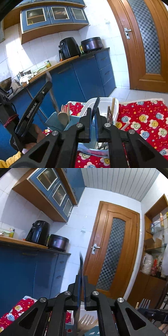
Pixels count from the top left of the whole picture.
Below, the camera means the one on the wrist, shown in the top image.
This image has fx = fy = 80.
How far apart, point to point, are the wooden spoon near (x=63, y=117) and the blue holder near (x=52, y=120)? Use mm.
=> About 68 mm, straight-line.
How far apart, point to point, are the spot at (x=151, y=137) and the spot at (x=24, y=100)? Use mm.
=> About 750 mm, straight-line.
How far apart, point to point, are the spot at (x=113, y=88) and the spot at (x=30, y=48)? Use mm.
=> About 1520 mm, straight-line.
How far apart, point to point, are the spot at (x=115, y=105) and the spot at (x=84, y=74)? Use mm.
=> About 669 mm, straight-line.
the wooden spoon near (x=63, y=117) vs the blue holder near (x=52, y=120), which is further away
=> The blue holder sits farther back.
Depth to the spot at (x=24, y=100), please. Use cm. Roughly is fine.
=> 47 cm or so.
